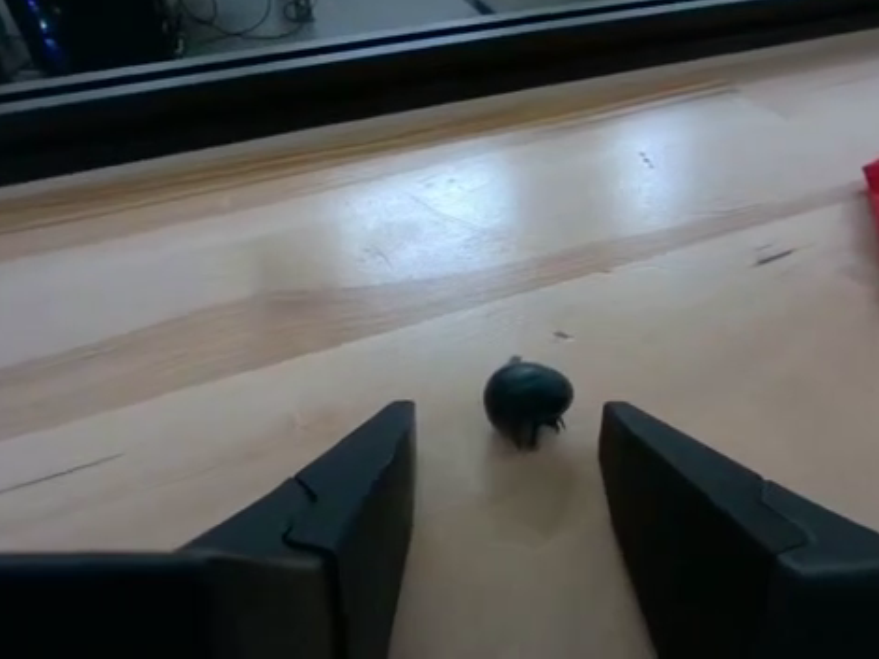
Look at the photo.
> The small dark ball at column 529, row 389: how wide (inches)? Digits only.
0.6
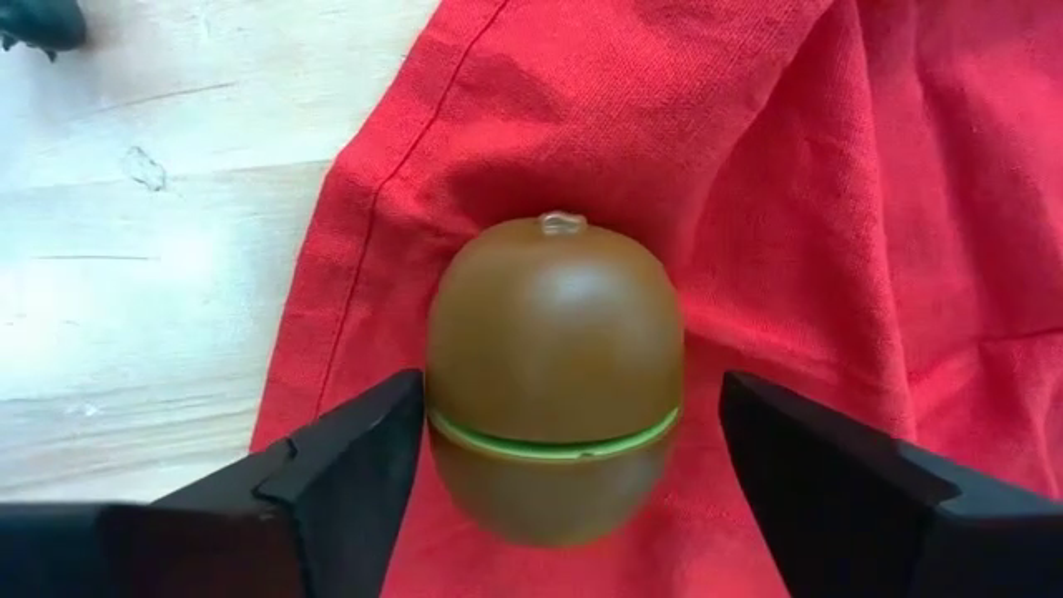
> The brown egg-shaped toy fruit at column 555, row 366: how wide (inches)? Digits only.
1.9
